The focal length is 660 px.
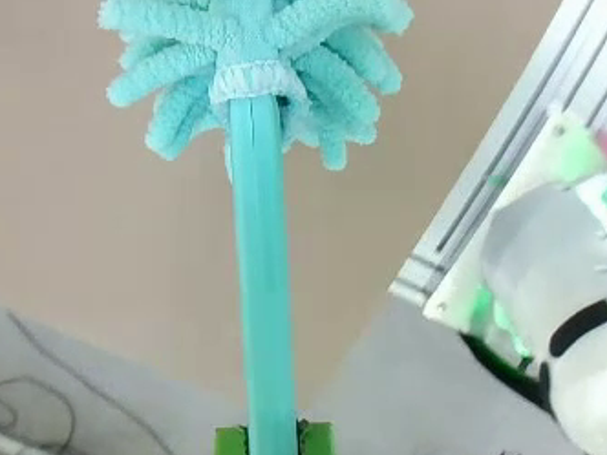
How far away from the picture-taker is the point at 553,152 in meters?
0.581

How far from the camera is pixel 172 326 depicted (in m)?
0.526

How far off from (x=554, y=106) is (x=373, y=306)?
25.2 centimetres

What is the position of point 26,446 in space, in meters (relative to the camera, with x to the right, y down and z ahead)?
(-0.833, 0.663, 1.812)

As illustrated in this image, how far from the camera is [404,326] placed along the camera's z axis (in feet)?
5.109

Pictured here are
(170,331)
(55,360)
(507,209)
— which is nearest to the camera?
(170,331)

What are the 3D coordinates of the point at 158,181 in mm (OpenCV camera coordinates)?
(-103, -33, 467)

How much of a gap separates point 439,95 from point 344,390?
51.66 inches

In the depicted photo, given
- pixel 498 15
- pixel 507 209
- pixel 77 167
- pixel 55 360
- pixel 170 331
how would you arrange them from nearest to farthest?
pixel 498 15 < pixel 77 167 < pixel 170 331 < pixel 507 209 < pixel 55 360

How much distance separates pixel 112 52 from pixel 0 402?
5.405ft

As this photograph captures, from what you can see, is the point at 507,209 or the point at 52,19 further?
the point at 507,209

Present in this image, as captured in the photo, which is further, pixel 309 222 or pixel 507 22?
pixel 309 222

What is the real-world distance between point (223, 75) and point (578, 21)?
51.7 cm

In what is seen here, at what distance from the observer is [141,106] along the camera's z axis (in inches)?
17.31

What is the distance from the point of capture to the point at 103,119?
0.444 meters

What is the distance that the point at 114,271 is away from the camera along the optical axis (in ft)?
1.650

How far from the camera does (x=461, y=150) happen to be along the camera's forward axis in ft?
1.480

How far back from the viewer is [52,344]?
5.364 feet

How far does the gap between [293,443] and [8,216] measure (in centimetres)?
42.3

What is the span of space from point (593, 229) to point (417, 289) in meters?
0.199

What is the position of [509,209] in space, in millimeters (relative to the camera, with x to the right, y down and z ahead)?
(195, -19, 610)

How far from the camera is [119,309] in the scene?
0.519m

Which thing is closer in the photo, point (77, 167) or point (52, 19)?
point (52, 19)
